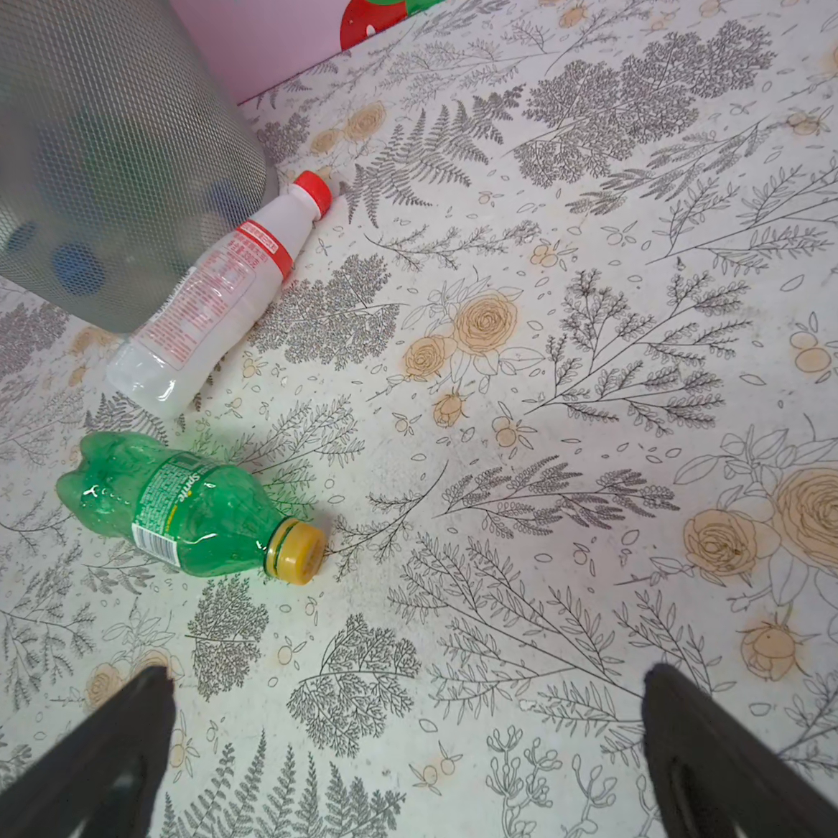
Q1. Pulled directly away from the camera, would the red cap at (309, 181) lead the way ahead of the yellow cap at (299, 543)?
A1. Yes.

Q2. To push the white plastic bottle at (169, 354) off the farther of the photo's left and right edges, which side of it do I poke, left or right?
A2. Left.

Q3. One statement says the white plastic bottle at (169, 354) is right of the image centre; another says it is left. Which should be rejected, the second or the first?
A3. The first.

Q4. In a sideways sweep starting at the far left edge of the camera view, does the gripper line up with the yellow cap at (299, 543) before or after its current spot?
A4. Before.

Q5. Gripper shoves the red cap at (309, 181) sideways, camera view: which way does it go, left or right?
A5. Left.

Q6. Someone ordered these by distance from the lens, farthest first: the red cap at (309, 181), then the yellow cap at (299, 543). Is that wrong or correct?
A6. Correct.

